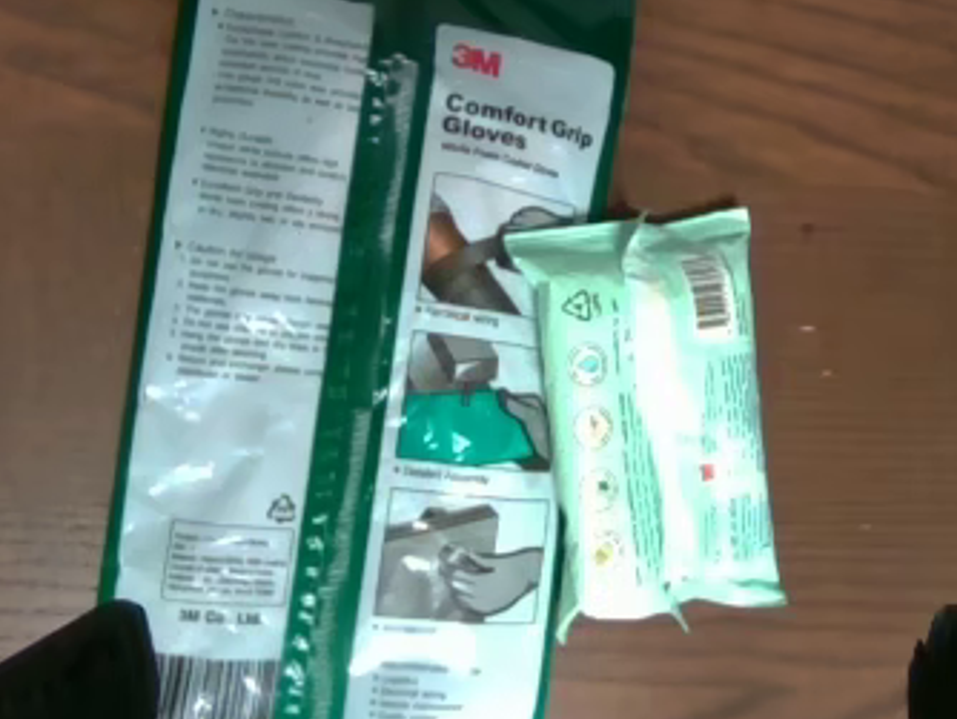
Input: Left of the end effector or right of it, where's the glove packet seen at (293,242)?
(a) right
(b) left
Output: b
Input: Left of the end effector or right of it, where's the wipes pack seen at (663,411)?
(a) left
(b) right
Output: b
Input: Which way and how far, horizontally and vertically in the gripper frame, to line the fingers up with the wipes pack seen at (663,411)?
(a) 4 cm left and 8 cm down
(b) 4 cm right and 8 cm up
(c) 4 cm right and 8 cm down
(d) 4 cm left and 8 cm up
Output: c
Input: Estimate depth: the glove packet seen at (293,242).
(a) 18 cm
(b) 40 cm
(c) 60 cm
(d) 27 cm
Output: d
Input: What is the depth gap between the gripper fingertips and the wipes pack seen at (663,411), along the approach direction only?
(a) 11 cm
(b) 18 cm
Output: b
